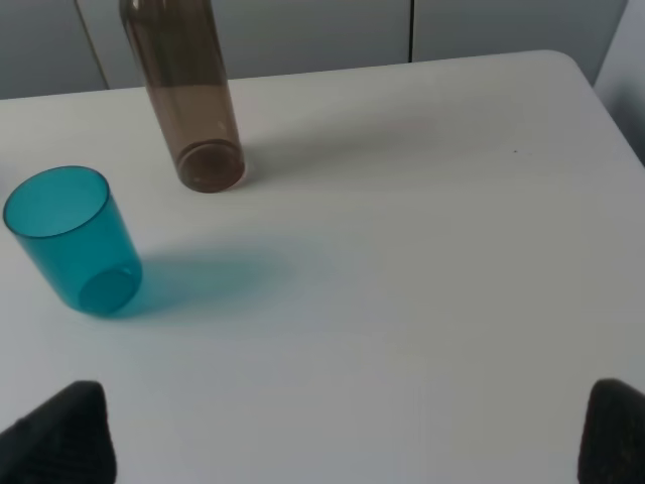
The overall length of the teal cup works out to 108 millimetres.
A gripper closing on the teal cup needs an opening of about 63 millimetres.
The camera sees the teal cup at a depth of 395 millimetres.
